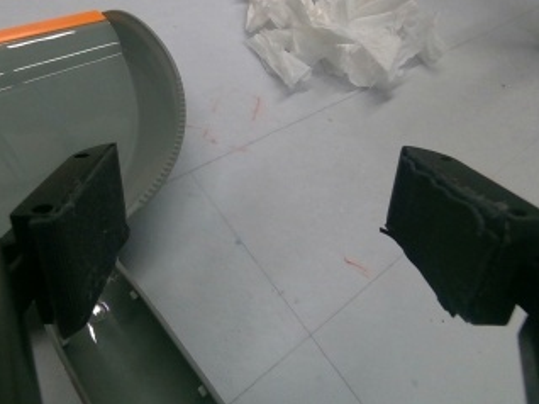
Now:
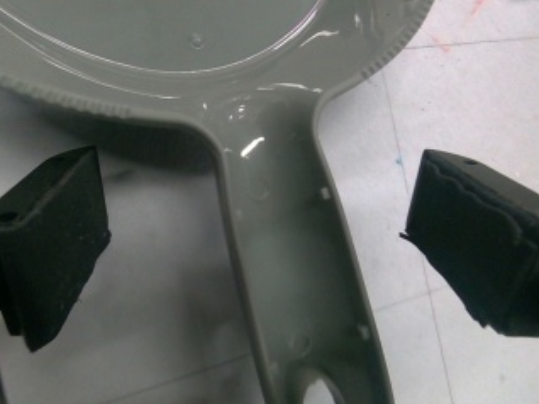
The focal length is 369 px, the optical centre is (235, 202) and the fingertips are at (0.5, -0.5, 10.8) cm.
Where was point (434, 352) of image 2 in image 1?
[339, 385]
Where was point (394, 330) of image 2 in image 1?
[291, 383]
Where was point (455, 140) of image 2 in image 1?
[278, 207]
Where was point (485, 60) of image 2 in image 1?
[277, 144]
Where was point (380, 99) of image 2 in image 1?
[204, 203]
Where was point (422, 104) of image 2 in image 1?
[241, 193]
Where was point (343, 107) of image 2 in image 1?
[175, 222]
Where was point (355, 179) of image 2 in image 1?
[205, 271]
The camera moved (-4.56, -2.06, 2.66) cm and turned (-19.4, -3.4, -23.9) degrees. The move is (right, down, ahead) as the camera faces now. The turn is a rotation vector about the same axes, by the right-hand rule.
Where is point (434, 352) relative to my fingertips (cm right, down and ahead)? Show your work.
In image 1: (339, 385)
Lens distortion: small
With the camera's turn undone = (339, 385) rotated by (19.4, 3.4, 23.9) degrees = (298, 279)
Disparity in x = 298 - 434 = -136 px
Pixels from centre = 298 - 235 = 63 px
Depth = (focal length · move right - pixels from centre · move ahead) / disparity = (369 · (-4.56) - 63 · 2.66) / (-136) = (-1682.64 - 167.58) / (-136) = -1850.22 / (-136) = 13.6 cm
Right of the camera = (x - centre x) · depth / focal length = (434 - 235) · 13.6 / 369 = 7.3 cm
Down from the camera = (y - centre y) · depth / focal length = (352 - 202) · 13.6 / 369 = 5.5 cm
Offset = (right, down, depth) - fingertips = (7.3, 5.5, 13.6) - (0.5, -0.5, 10.8) = (6.8, 6.0, 2.8) cm
Would the fingertips close on that exact spot? no
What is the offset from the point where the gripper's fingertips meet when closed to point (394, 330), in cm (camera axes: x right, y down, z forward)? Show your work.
In image 1: (291, 383)
Lens distortion: small
With the camera's turn undone = (291, 383) rotated by (19.4, 3.4, 23.9) degrees = (260, 260)
Disparity in x = 260 - 394 = -134 px
Pixels from centre = 260 - 235 = 25 px
Depth = (focal length · move right - pixels from centre · move ahead) / disparity = (369 · (-4.56) - 25 · 2.66) / (-134) = (-1682.64 - 66.5) / (-134) = -1749.14 / (-134) = 13.1 cm
Right of the camera = (x - centre x) · depth / focal length = (394 - 235) · 13.1 / 369 = 5.6 cm
Down from the camera = (y - centre y) · depth / focal length = (330 - 202) · 13.1 / 369 = 4.5 cm
Offset = (right, down, depth) - fingertips = (5.6, 4.5, 13.1) - (0.5, -0.5, 10.8) = (5.1, 5.0, 2.3) cm
Would the fingertips close on that exact spot? no
